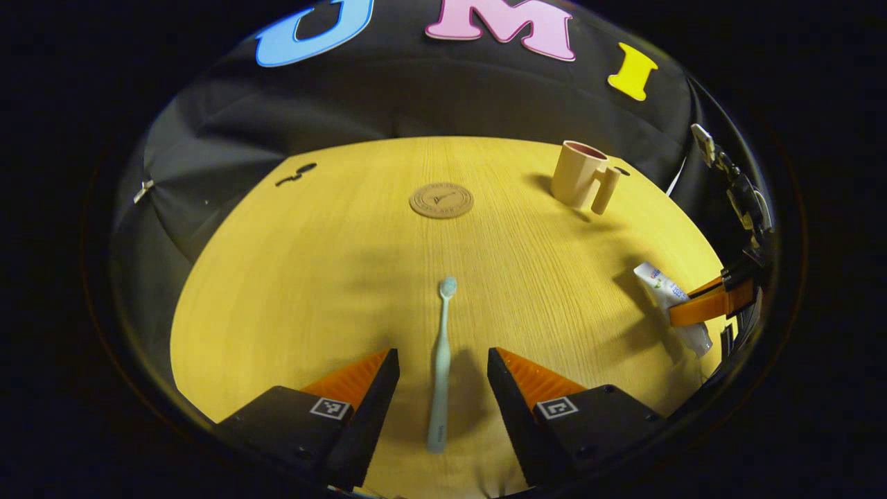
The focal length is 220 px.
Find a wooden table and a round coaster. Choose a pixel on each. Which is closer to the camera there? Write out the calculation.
Wooden table: at (291, 290), depth ≈ 19.1 cm
Round coaster: at (442, 199), depth ≈ 30.6 cm
Compare the depths: 19.1 < 30.6
Answer: wooden table
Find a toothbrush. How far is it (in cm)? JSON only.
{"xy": [440, 361], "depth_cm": 15.0}
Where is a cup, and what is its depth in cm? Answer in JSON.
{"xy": [583, 185], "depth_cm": 26.9}
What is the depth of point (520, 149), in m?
0.477
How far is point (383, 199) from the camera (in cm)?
30.8
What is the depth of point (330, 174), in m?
0.379
